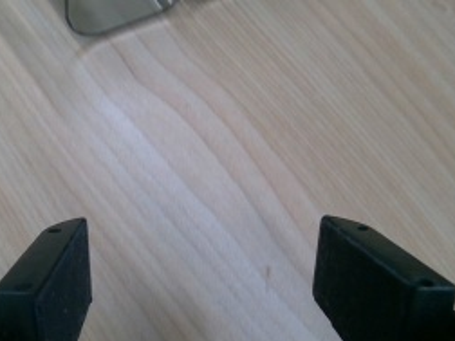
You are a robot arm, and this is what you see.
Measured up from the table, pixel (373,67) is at 0.000 m.
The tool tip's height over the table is 0.035 m.
